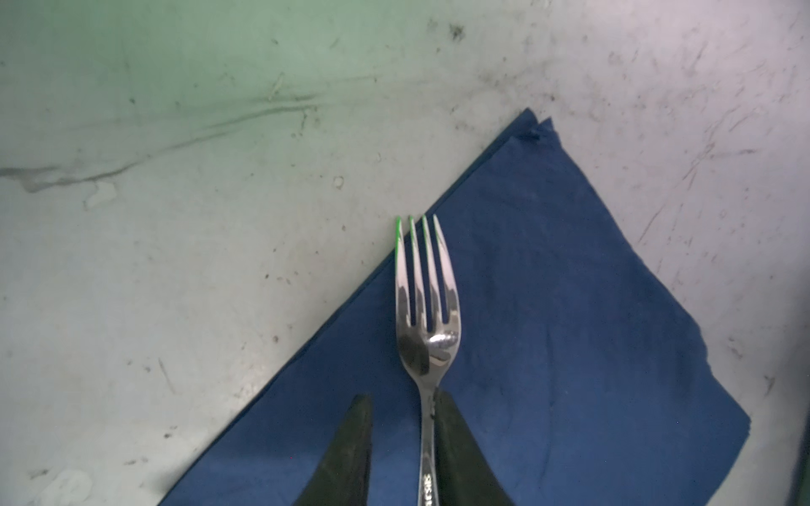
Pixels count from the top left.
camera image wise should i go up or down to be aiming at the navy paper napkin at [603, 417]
down
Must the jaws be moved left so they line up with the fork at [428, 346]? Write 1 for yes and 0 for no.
0
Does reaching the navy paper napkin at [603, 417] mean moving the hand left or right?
right
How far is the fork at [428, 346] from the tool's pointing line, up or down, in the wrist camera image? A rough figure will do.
up 8 mm
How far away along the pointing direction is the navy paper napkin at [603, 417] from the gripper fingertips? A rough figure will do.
roughly 21 mm
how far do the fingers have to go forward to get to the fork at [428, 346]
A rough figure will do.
roughly 17 mm
